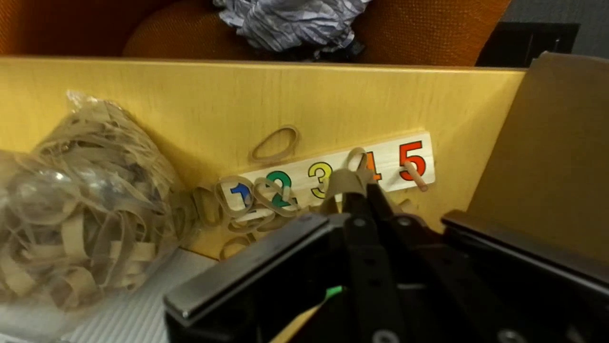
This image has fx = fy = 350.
Estimate the camera's range to the surface at (x=436, y=77).
12.8 in
Find the real distance, not the image one, between the surface at (x=436, y=77) and the surface at (x=101, y=88).
12.8 in
I want to know how far the surface at (x=410, y=220) is from the camera.
5.0 in
The surface at (x=263, y=273) or the surface at (x=33, y=212): which one is nearer the camera?
the surface at (x=263, y=273)
How far off is the surface at (x=101, y=88) from whoever took this picture?
13.6 in
distance from camera to the surface at (x=582, y=33)?
41.5 in
